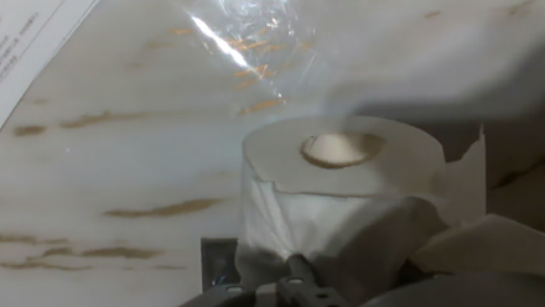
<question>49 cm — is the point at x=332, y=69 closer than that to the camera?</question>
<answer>Yes</answer>
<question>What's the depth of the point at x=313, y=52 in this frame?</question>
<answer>32 cm</answer>
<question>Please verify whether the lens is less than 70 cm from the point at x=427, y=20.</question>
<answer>Yes</answer>
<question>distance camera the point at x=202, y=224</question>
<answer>33 cm</answer>
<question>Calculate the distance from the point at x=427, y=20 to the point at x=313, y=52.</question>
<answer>6 cm</answer>
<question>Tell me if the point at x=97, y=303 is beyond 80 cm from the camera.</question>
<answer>No</answer>
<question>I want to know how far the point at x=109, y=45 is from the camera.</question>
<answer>32 cm</answer>
